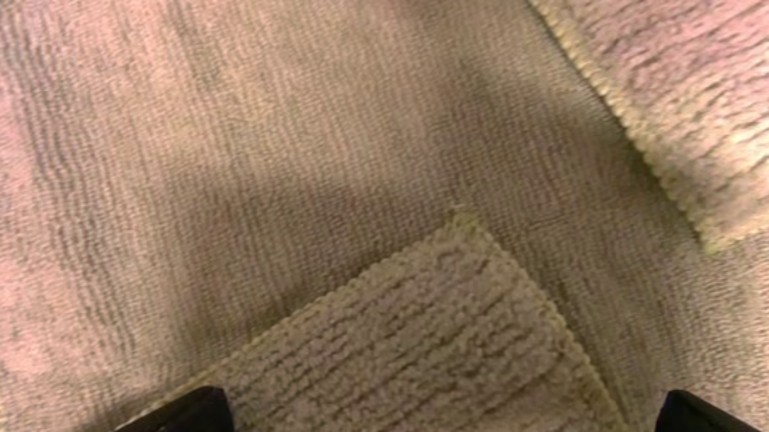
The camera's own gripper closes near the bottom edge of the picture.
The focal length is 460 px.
gripper-frame in-plane end effector move to the cloth located at (x=237, y=142)	left 0.048 meters; up 0.048 meters
